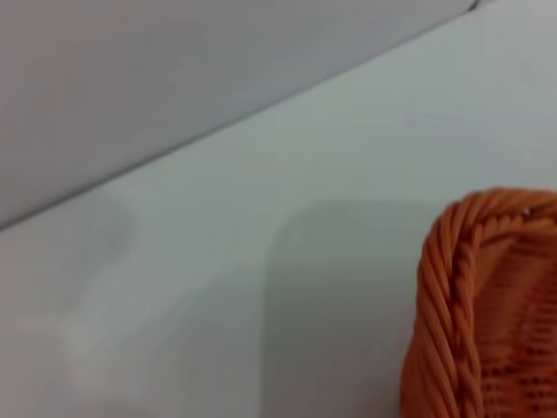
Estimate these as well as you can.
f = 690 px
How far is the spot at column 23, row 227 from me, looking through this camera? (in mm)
267 mm.
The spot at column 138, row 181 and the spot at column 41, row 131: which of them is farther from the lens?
The spot at column 138, row 181.
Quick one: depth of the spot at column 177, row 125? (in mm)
278 mm.
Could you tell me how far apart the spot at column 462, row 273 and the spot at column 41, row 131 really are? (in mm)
139 mm.
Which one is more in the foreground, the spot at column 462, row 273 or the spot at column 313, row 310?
The spot at column 462, row 273.
